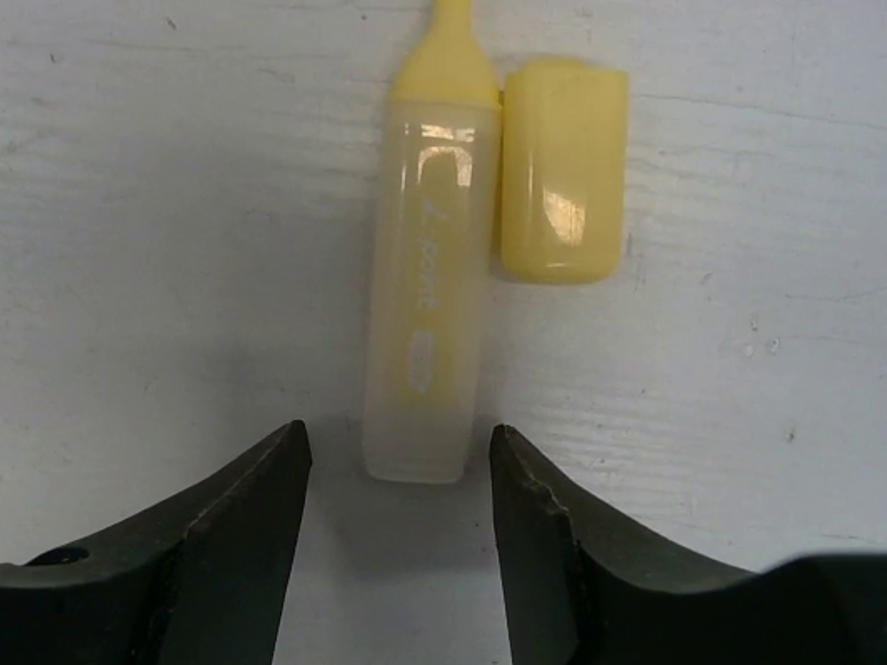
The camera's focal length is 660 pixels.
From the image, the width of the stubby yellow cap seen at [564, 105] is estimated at 0.02 m.
